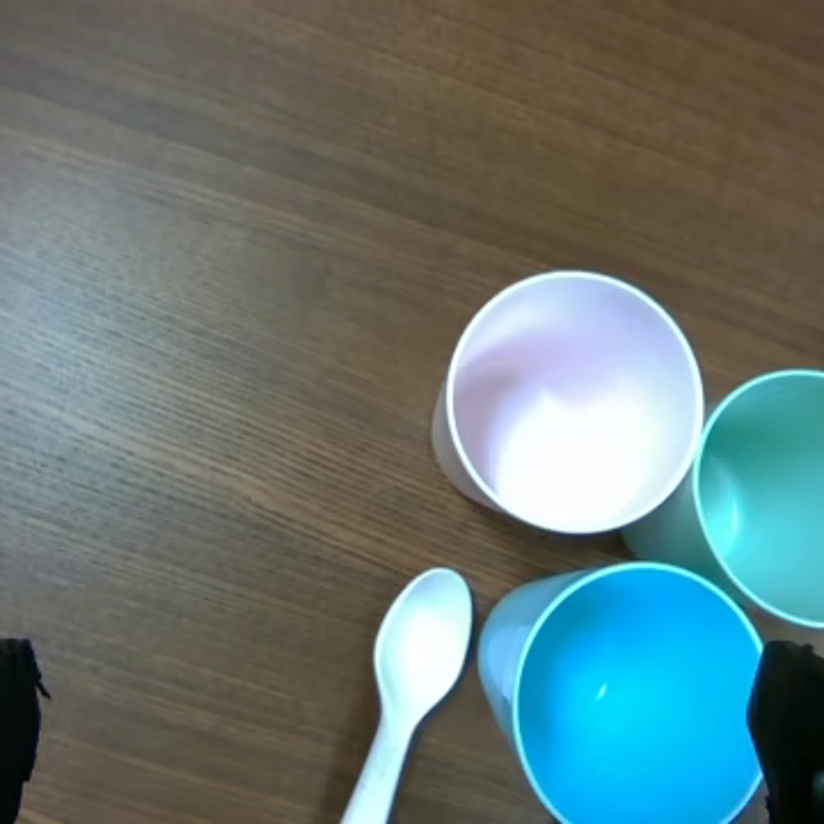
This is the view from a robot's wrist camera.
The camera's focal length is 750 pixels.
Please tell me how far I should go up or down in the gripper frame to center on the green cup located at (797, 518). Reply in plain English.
Move the gripper 7.8 cm down.
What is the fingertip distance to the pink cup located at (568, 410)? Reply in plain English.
Something like 20.7 cm.
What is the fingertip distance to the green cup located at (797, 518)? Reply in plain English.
Something like 22.2 cm.
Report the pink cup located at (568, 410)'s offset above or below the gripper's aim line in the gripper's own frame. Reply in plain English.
Move the gripper 5.4 cm down.
